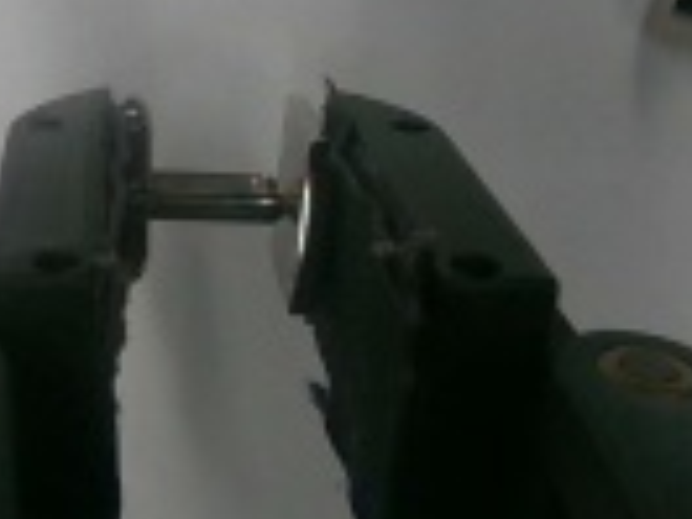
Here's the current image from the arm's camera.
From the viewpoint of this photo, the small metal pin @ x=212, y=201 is 12.4 centimeters away.
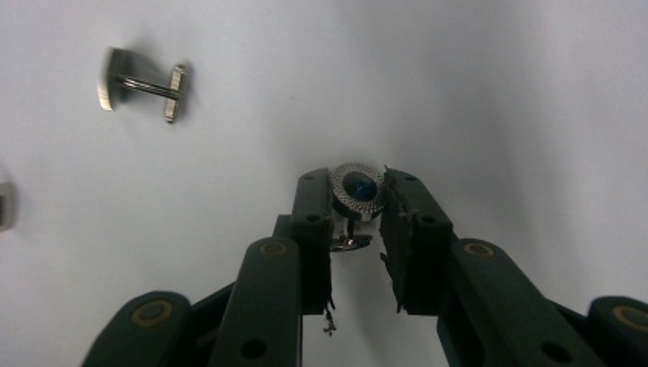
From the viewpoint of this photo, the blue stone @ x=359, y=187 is 8.9 centimeters away.
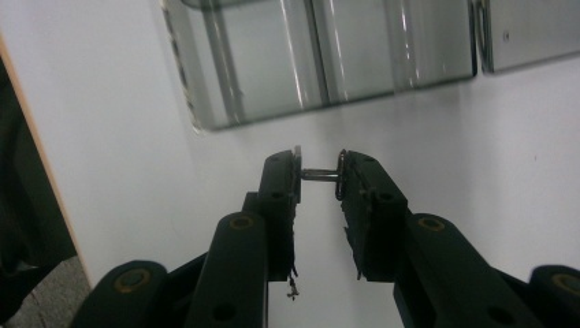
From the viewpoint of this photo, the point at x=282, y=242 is 7.6 centimeters away.
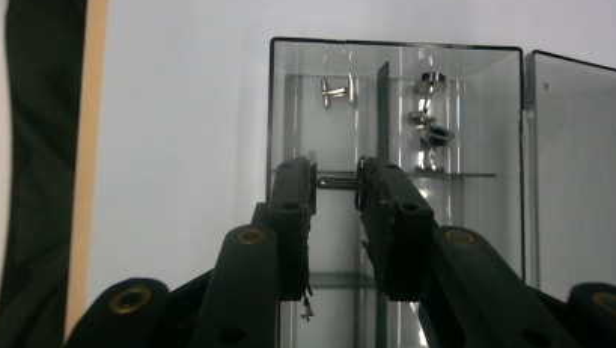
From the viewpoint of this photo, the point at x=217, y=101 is 19.3 centimeters away.
